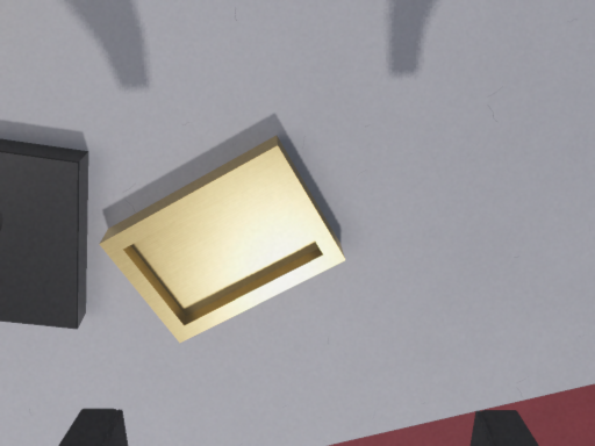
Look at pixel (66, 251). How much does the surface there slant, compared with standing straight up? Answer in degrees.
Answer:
90
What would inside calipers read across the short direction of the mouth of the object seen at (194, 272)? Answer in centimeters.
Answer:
5
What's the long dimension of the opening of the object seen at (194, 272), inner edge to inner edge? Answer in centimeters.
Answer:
7
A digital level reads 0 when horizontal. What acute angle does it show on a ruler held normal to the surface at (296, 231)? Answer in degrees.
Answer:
90
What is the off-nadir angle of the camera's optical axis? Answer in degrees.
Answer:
26
